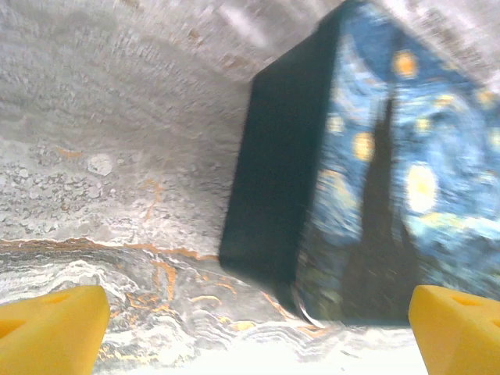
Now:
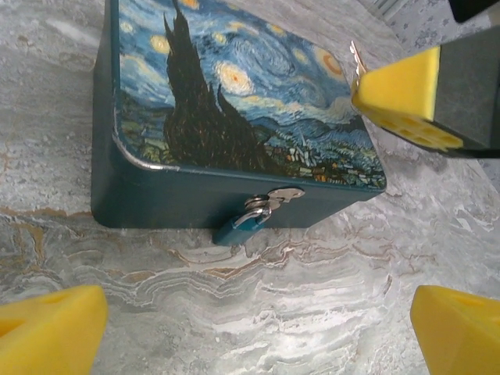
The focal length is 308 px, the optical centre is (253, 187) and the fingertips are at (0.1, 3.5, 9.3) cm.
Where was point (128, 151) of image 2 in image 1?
[305, 309]
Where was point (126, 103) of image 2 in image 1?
[314, 242]
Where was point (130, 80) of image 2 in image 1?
[323, 208]
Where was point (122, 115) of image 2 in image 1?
[308, 262]
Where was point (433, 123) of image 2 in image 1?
out of view
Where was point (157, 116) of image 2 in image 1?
[338, 257]
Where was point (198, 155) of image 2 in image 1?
[361, 304]
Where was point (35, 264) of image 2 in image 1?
[165, 304]
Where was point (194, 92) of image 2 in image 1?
[380, 217]
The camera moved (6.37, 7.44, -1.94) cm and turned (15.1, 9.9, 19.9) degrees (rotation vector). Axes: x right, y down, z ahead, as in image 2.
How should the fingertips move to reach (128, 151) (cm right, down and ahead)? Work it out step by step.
In image 1: (305, 309)
Lens distortion: small
Without the rotation = (305, 309) rotated by (-15.1, -9.9, -19.9) degrees = (313, 389)
Shift in y = 389 - 151 = 238 px
Pixels from centre = 389 - 187 = 202 px
Depth = (focal length * move down - pixels from centre * move ahead) / shift = (308 * 7.44 - 202 * (-1.94)) / 238 = (2291.52 - (-391.88)) / 238 = 2683.4 / 238 = 11.3 cm
Right of the camera = (x - centre x) * depth / focal length = (128 - 253) * 11.3 / 308 = -4.6 cm
Down from the camera = (y - centre y) * depth / focal length = (151 - 187) * 11.3 / 308 = -1.3 cm
Offset = (right, down, depth) - fingertips = (-4.6, -1.3, 11.3) - (0.1, 3.5, 9.3) = (-4.7, -4.8, 2.0) cm
If I closed now, would that point be between the fingertips? no
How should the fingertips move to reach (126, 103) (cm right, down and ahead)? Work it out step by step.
In image 1: (314, 242)
Lens distortion: small
Without the rotation = (314, 242) rotated by (-15.1, -9.9, -19.9) degrees = (294, 311)
Shift in y = 311 - 103 = 208 px
Pixels from centre = 311 - 187 = 124 px
Depth = (focal length * move down - pixels from centre * move ahead) / shift = (308 * 7.44 - 124 * (-1.94)) / 208 = (2291.52 - (-240.56)) / 208 = 2532.08 / 208 = 12.2 cm
Right of the camera = (x - centre x) * depth / focal length = (126 - 253) * 12.2 / 308 = -5.0 cm
Down from the camera = (y - centre y) * depth / focal length = (103 - 187) * 12.2 / 308 = -3.3 cm
Offset = (right, down, depth) - fingertips = (-5.0, -3.3, 12.2) - (0.1, 3.5, 9.3) = (-5.1, -6.8, 2.9) cm
If I closed now, would that point be between the fingertips? no
